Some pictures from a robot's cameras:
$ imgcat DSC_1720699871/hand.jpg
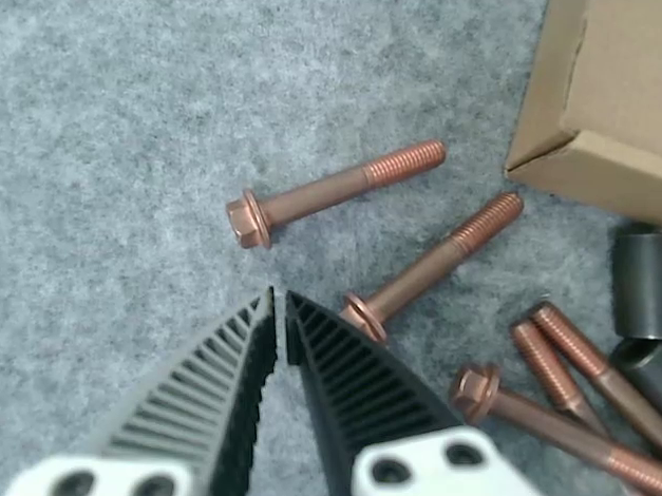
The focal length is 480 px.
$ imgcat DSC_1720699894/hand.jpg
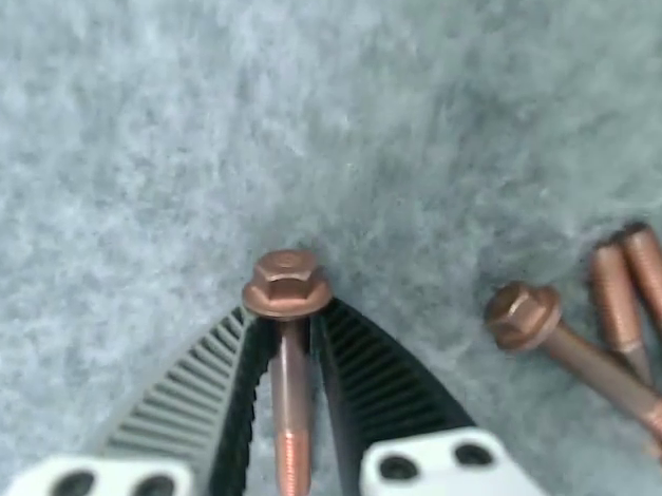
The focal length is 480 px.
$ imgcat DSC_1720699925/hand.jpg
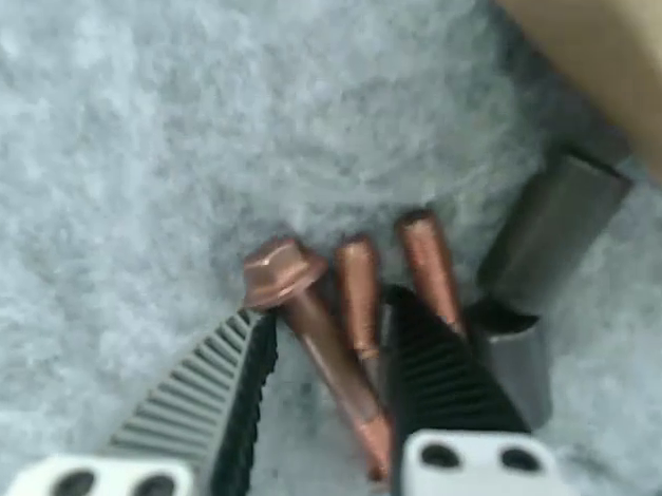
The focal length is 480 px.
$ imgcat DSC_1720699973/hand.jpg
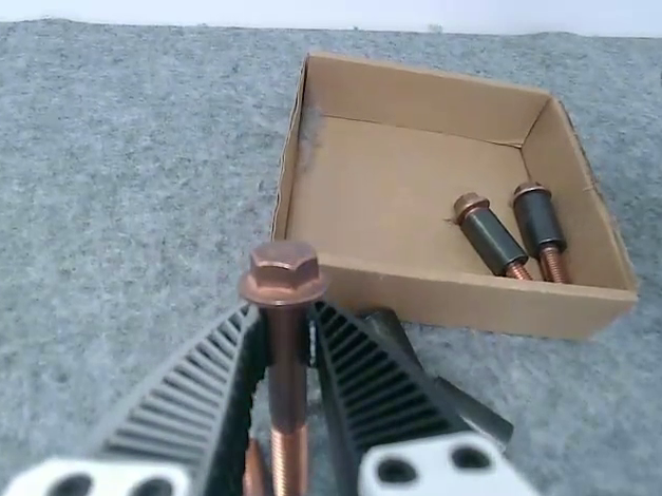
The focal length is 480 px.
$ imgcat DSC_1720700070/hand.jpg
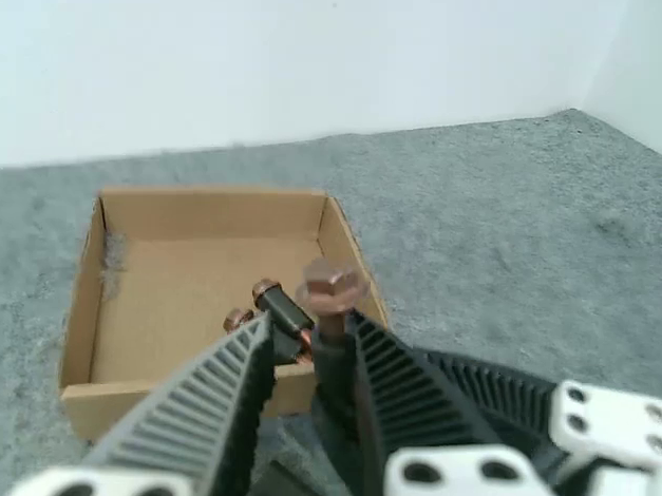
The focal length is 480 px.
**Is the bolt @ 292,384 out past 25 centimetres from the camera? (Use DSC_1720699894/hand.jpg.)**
no

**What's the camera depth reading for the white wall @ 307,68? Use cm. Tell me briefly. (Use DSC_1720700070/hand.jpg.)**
It's 52.6 centimetres away.

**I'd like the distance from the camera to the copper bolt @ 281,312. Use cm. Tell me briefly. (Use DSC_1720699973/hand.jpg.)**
I'd say 11.6 centimetres.

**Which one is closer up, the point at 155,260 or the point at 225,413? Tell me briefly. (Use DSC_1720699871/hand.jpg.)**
That's the point at 225,413.

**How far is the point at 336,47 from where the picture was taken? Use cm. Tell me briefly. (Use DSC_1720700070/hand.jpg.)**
That's 52.5 centimetres.

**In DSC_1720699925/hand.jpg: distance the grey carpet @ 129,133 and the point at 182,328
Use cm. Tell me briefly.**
About 5.3 centimetres.

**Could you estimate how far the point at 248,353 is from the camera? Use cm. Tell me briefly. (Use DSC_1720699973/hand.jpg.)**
10.5 centimetres from the camera.

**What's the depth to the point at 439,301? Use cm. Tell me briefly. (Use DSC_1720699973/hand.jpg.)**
22.1 centimetres, roughly.

